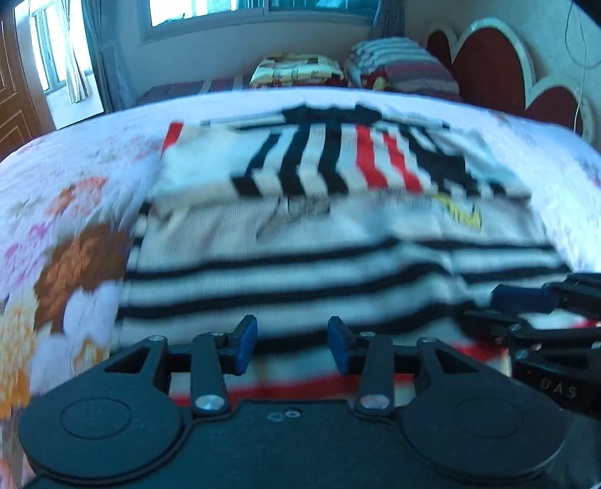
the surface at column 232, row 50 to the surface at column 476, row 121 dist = 1.68 m.
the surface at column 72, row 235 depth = 0.23 m.
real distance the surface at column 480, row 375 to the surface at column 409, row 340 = 0.11 m.
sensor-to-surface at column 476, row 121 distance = 0.45 m.
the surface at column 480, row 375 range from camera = 0.06 m.
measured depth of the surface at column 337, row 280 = 0.19 m.
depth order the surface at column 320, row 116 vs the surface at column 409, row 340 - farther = The surface at column 320, row 116.
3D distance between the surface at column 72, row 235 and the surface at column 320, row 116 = 0.37 m.
